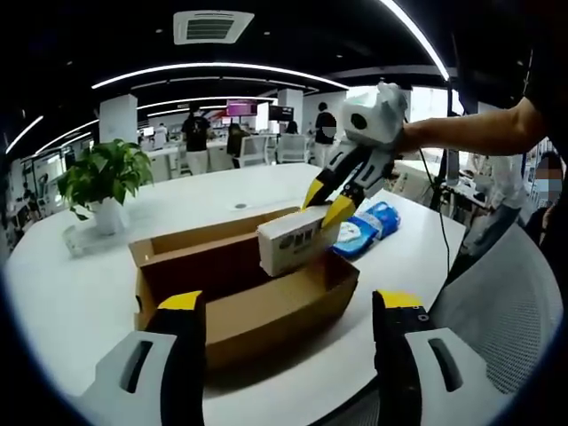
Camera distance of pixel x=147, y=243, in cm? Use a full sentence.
From the lens, pixel x=147, y=243 is about 29.9 cm away.
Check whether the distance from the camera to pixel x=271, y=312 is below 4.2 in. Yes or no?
No
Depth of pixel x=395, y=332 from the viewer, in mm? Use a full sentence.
Pixel x=395, y=332 lies at roughly 61 mm from the camera.
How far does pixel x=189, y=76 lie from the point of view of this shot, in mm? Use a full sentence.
Pixel x=189, y=76 lies at roughly 3481 mm from the camera.
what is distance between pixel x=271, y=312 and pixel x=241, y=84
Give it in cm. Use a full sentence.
The straight-line distance between pixel x=271, y=312 and pixel x=241, y=84 is 695.4 cm.
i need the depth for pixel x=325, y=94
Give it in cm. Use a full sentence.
Seen from the camera, pixel x=325, y=94 lies at a depth of 578.9 cm.
